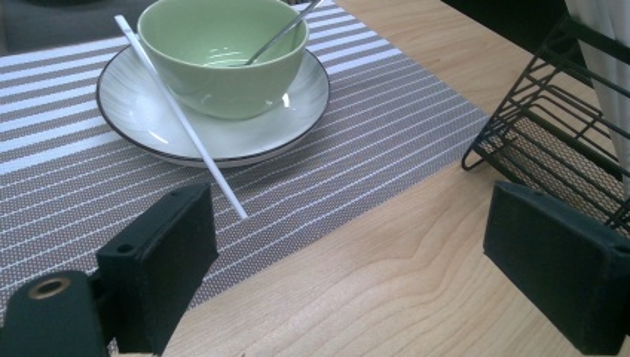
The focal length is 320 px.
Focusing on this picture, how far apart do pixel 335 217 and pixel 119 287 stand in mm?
177

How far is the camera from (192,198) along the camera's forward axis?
0.080m

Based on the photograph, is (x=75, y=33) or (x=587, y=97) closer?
(x=587, y=97)

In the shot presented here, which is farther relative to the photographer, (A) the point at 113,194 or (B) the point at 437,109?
(B) the point at 437,109

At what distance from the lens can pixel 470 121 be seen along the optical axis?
0.317m

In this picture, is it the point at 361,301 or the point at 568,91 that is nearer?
the point at 361,301

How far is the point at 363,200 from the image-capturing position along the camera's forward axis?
9.56 inches

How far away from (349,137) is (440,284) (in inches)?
5.45

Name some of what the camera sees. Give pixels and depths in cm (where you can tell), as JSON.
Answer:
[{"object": "black wire basket", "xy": [549, 127]}, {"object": "white plate", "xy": [134, 104], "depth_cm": 26.0}, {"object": "green bowl", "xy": [223, 51], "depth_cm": 29.1}]

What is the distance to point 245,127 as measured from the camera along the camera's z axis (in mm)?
264

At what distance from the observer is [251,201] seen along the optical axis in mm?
231

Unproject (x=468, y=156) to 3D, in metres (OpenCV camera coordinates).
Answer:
(0.135, -0.019, 0.284)

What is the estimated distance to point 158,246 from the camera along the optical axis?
0.065 metres

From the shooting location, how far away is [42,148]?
239 mm

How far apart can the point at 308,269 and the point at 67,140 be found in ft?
0.686

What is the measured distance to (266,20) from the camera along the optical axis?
0.280m

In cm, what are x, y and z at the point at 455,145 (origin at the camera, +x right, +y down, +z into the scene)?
(12.7, -3.0, 29.2)

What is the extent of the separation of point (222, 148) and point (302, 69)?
114mm
